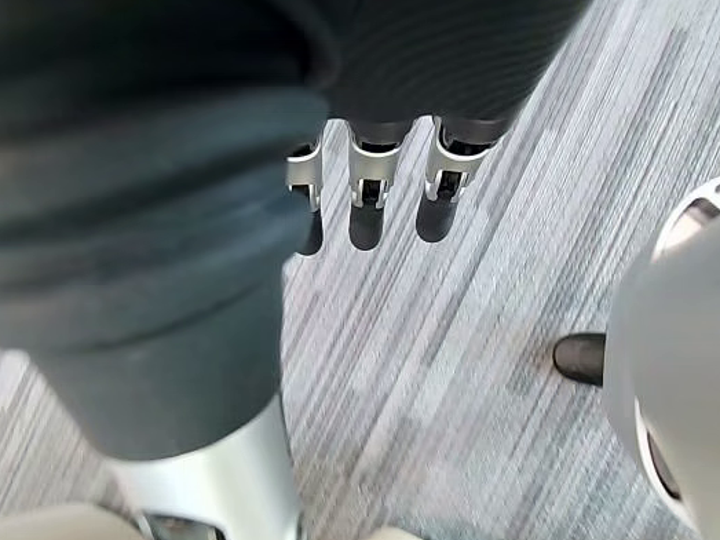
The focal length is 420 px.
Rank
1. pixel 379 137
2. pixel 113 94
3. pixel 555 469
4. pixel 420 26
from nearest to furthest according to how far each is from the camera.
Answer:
pixel 113 94 < pixel 420 26 < pixel 379 137 < pixel 555 469

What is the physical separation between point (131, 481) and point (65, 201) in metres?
0.043

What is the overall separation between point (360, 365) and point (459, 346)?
5.79 inches

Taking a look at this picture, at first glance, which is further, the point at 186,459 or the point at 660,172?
the point at 660,172

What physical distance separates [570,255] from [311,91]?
56.7 centimetres

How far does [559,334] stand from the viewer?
54.1 cm

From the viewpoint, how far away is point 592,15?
60.2 cm

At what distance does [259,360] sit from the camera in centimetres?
6.5

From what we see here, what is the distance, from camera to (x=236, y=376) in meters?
0.062

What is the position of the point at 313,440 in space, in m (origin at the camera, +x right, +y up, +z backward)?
(-0.070, -0.259, -0.620)

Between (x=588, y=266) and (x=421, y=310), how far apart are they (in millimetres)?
218

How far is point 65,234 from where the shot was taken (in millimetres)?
46

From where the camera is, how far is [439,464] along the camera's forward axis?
0.555 meters

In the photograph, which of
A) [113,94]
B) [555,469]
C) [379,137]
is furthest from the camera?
[555,469]

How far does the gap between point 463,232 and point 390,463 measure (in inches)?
13.47

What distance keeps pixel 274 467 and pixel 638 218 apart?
0.597 meters

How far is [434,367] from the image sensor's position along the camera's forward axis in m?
0.582

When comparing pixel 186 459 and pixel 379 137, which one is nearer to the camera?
pixel 186 459

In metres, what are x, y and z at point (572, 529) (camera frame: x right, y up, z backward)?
(0.251, -0.309, -0.497)

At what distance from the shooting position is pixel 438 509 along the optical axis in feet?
1.790

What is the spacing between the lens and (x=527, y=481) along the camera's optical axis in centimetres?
52.0

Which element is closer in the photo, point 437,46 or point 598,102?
point 437,46

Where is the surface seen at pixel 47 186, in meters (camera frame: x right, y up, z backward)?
(-0.033, 0.009, -0.043)
